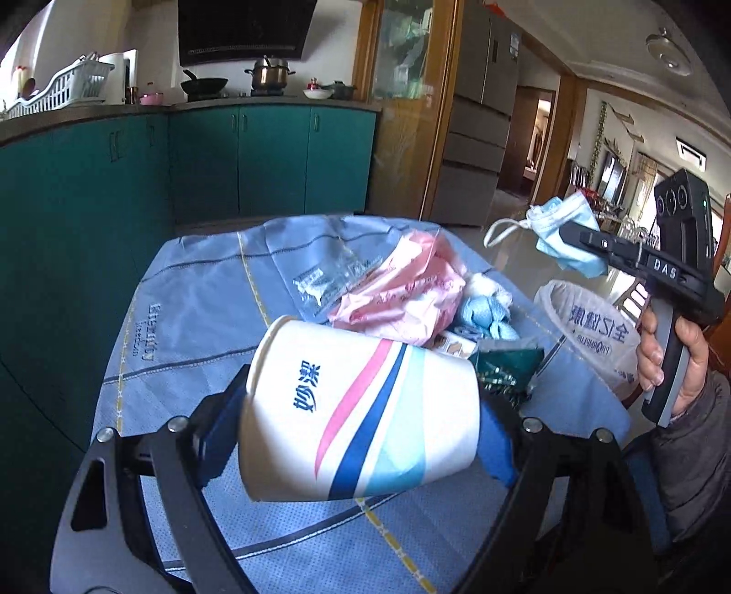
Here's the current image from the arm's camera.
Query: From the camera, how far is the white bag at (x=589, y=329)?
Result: 46.4 cm.
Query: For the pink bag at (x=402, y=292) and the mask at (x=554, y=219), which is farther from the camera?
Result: The pink bag.
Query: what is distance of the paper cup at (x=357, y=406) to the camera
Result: 9.1 cm.
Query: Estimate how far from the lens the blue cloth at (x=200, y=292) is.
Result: 29.3 cm.
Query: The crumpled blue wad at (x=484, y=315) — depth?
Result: 26.0 cm.
